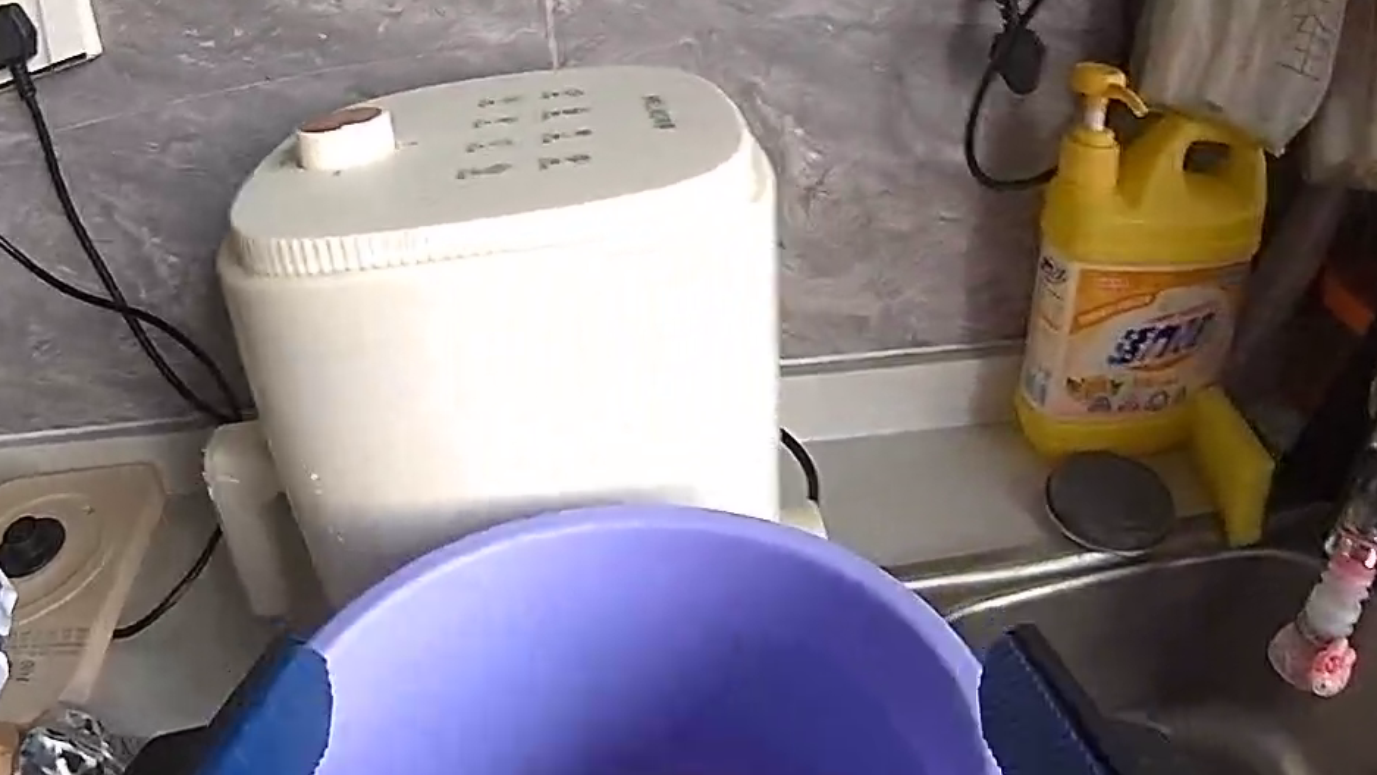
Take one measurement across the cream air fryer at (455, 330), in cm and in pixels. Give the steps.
True size ≈ 17.9 cm
Edge pixels: (247, 372), (775, 268)
Apparent size = √((775 - 247)² + (372 - 268)²) = 538 px
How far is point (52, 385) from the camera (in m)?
0.52
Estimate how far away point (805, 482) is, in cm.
47.8
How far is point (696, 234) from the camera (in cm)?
26.5
